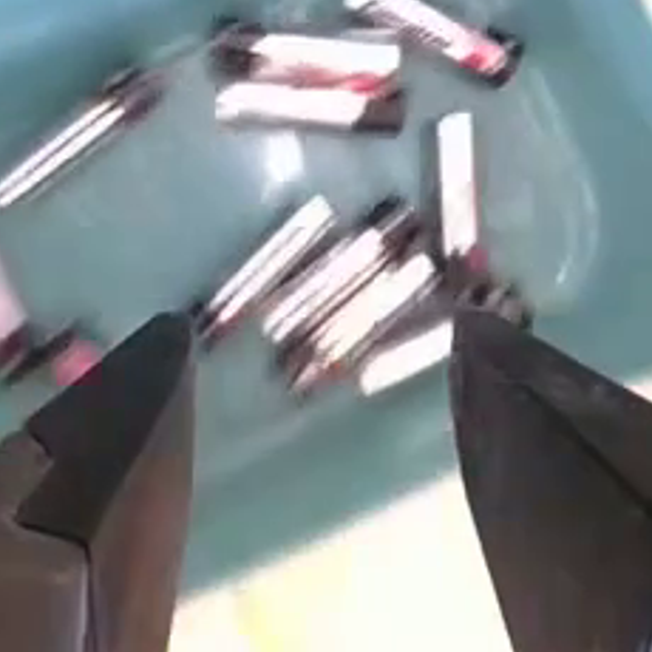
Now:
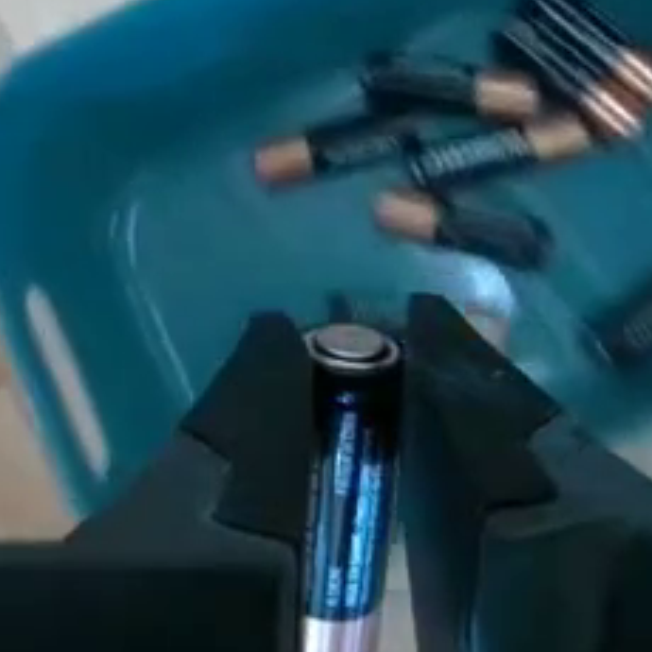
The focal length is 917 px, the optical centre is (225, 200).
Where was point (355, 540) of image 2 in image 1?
moved
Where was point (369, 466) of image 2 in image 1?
on the gripper
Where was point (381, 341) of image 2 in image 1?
on the gripper
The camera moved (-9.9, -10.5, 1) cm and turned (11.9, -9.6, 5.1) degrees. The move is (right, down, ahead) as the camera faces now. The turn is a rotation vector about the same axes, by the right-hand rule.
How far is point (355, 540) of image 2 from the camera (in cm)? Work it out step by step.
Same point in image 1: it moved, so can't triangulate
Estimated depth ≈ 10.1 cm
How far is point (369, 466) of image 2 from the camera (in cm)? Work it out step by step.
Same point in image 1: it moves with the camera, so can't triangulate
Estimated depth ≈ 9.4 cm
